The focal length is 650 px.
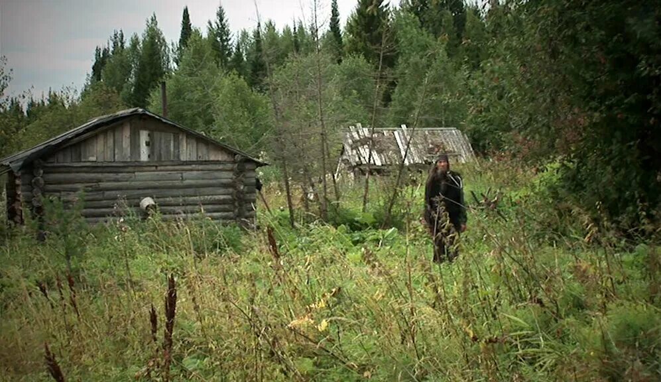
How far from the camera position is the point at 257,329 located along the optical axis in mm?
4227

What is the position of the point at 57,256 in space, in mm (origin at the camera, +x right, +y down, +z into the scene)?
(-3167, 757, 7543)

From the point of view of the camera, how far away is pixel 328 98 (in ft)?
56.1

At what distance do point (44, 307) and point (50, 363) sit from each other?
333 cm

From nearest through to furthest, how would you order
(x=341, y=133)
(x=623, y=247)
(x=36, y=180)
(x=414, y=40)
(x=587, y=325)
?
1. (x=587, y=325)
2. (x=623, y=247)
3. (x=36, y=180)
4. (x=341, y=133)
5. (x=414, y=40)

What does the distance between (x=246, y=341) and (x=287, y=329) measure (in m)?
0.30

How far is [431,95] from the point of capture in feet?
60.1

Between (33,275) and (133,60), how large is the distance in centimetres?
6259

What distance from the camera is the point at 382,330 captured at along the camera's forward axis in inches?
170

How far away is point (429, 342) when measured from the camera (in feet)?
13.6

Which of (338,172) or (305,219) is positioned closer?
(305,219)

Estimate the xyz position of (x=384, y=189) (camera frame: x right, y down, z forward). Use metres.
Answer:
(1.35, -0.04, 16.39)

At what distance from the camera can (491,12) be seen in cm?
983

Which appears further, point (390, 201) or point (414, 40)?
point (414, 40)

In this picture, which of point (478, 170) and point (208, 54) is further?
point (208, 54)

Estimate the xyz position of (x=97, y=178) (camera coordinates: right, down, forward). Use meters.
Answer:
(-5.52, -0.31, 15.40)

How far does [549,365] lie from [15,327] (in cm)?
374

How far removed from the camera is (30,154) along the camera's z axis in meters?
14.2

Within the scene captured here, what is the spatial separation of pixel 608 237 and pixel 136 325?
3.61m

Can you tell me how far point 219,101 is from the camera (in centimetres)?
4275

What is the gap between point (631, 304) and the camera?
3861 mm

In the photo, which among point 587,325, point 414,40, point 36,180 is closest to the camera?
point 587,325

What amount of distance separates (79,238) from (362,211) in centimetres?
1006
